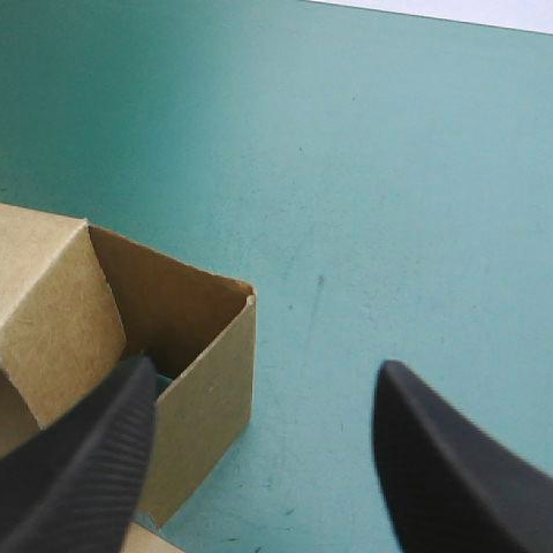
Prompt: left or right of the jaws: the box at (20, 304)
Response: left

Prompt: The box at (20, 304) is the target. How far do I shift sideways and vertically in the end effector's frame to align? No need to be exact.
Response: left 0.11 m / down 0.05 m

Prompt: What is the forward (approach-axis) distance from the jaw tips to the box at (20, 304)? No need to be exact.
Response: roughly 0.14 m

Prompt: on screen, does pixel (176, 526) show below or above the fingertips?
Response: below

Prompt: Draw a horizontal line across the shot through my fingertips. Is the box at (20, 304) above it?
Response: yes

